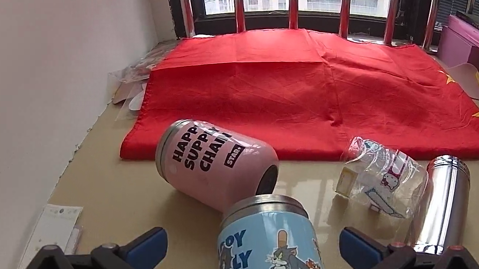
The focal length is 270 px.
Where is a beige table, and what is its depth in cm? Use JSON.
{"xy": [111, 211], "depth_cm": 29.4}
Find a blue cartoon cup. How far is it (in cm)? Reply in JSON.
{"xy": [274, 254], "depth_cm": 16.6}
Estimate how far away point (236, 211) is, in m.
0.202
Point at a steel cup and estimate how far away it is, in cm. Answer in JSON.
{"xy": [444, 200], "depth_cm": 21.0}
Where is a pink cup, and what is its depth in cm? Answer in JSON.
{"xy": [216, 164], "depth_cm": 23.6}
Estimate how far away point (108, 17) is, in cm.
44.0
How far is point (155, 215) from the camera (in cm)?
28.9
